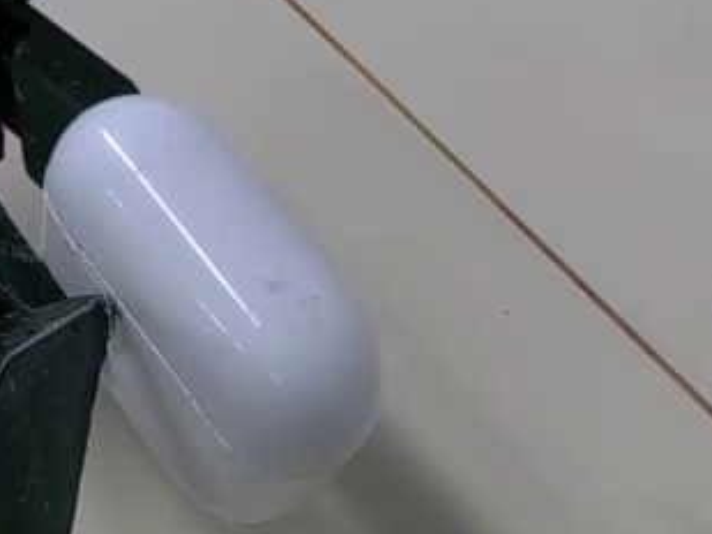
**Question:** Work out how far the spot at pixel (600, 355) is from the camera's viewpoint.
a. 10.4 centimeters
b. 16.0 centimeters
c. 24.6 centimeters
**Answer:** c. 24.6 centimeters

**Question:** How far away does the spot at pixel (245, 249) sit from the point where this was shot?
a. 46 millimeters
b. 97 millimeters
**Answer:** b. 97 millimeters

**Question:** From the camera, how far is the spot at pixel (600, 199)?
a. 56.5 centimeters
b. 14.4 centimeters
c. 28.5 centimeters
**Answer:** c. 28.5 centimeters

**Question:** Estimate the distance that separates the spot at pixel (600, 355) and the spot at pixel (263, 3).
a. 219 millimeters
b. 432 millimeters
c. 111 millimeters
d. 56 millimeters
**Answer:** a. 219 millimeters

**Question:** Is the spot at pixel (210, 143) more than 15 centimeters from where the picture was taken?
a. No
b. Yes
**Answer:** a. No

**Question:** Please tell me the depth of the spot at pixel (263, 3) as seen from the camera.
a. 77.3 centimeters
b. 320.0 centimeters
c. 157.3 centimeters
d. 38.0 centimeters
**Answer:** d. 38.0 centimeters

